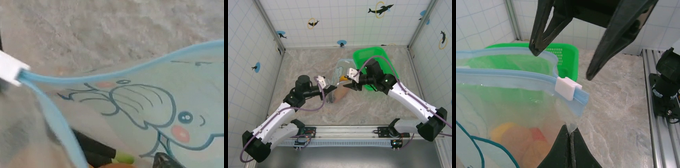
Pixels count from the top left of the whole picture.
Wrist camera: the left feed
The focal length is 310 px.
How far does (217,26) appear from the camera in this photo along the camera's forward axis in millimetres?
595

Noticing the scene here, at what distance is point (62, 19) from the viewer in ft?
1.63

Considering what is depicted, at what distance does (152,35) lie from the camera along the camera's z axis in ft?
1.76

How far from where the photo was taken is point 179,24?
0.57m

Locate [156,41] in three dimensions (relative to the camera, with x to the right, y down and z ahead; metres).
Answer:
(0.074, -0.071, 0.532)

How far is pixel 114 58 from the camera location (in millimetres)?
485

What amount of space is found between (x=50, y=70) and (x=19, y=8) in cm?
12.8

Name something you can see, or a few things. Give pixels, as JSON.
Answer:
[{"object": "zip-top bag", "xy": [188, 104]}]

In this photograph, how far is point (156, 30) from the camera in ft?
1.79

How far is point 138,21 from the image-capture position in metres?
0.54

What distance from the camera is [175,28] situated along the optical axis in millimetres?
560

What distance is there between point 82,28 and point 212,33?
0.24 metres

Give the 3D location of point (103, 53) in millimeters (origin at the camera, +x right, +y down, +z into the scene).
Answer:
(-15, -48, 484)
